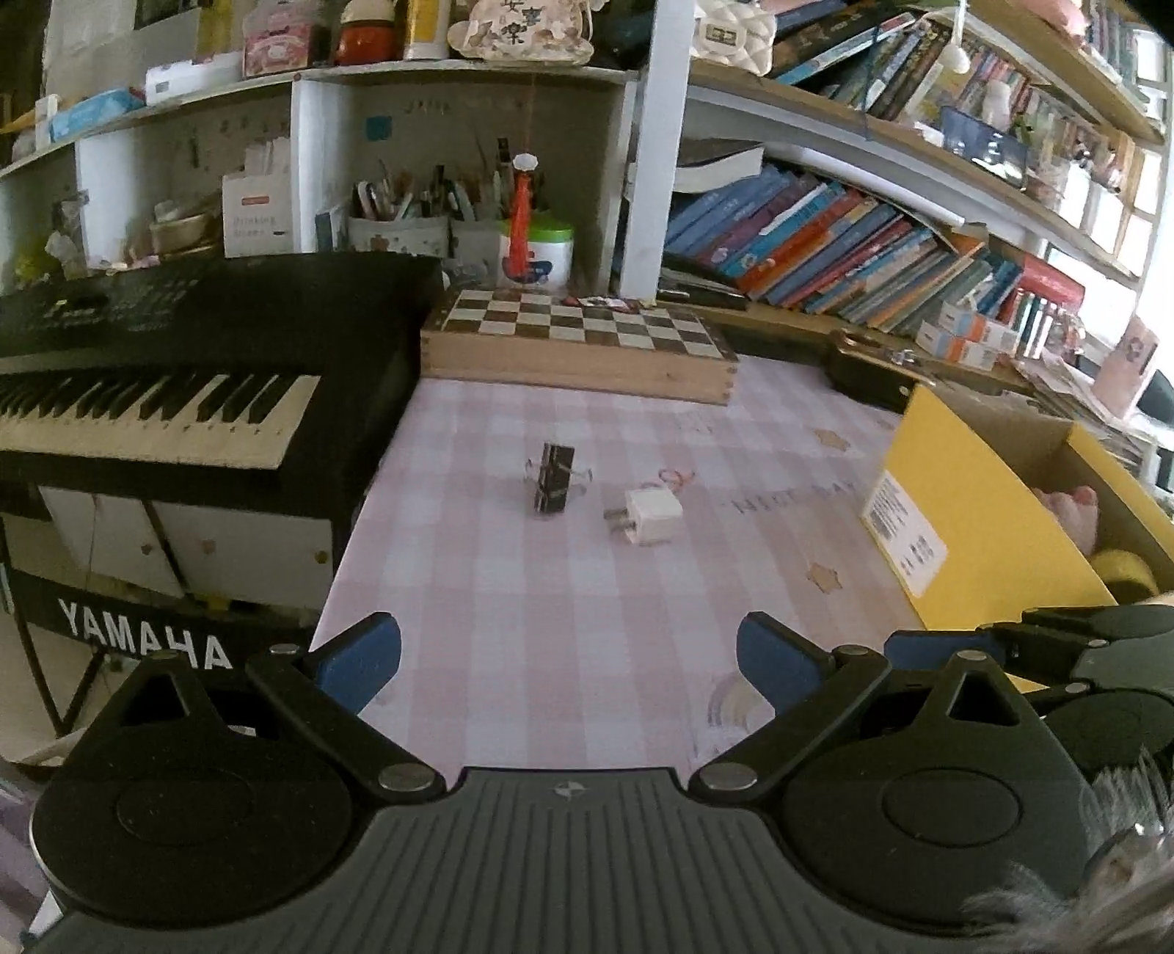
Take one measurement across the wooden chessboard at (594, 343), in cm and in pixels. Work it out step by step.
Real size ~ 28.2 cm
Endpoints: (423, 328), (735, 357)
Size in pixels = sqrt((735 - 423)**2 + (357 - 328)**2) = 313 px
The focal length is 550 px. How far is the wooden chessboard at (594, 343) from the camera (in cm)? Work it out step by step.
Depth = focal length * real size / size in pixels = 550 * 28.2 / 313 = 49.6 cm
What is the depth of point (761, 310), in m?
0.65
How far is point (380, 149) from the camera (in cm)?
69.9
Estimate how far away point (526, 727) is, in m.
0.23
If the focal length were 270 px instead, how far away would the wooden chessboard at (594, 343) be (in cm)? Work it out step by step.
Depth = focal length * real size / size in pixels = 270 * 28.2 / 313 = 24.3 cm
